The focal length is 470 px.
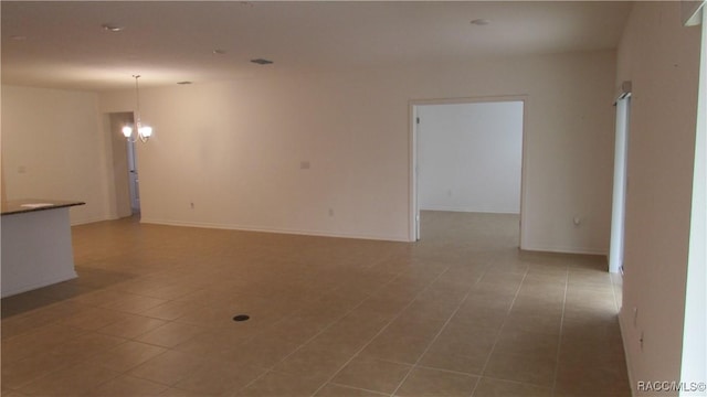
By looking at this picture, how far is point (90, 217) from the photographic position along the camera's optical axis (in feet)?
31.0

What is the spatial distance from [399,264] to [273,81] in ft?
12.5

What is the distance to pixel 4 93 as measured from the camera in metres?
7.98

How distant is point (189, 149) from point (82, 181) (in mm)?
2494

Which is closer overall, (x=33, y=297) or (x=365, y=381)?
(x=365, y=381)

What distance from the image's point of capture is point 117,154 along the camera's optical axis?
9875 millimetres

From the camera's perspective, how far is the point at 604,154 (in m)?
5.86

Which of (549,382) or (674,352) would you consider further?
(549,382)

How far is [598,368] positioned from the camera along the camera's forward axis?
3.00 metres

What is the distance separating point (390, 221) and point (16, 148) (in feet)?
21.6

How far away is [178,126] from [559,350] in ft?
24.4

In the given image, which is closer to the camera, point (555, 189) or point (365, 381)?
point (365, 381)

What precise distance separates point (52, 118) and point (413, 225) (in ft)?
22.6

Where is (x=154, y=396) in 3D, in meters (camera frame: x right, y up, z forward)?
(-1.17, -1.16, 2.78)

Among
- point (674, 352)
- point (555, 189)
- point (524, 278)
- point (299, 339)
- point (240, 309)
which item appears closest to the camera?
point (674, 352)

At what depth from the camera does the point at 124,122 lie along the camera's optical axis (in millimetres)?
9930

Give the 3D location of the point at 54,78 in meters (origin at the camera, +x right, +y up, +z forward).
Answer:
(-4.68, 1.88, 7.43)

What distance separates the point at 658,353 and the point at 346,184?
221 inches

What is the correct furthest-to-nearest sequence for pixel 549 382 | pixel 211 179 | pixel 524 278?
pixel 211 179, pixel 524 278, pixel 549 382

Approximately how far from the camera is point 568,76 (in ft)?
19.5

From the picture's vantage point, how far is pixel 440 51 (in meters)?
5.67

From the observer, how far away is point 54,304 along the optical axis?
4477 mm

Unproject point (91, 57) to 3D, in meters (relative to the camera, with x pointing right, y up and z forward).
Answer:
(-3.17, 1.70, 5.73)
